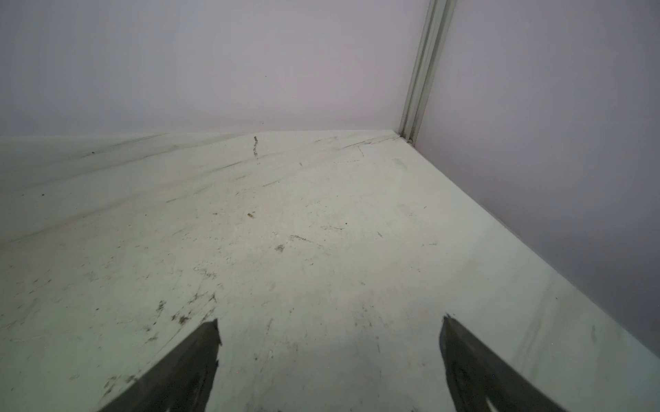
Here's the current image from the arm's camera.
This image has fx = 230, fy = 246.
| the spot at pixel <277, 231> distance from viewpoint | 234 millimetres |
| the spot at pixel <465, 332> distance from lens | 81 millimetres |
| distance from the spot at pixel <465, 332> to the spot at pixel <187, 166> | 342 millimetres |
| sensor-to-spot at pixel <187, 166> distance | 313 millimetres |
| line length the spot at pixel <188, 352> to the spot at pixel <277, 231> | 158 millimetres |
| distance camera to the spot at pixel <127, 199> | 250 millimetres |
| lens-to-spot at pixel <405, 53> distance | 443 millimetres |
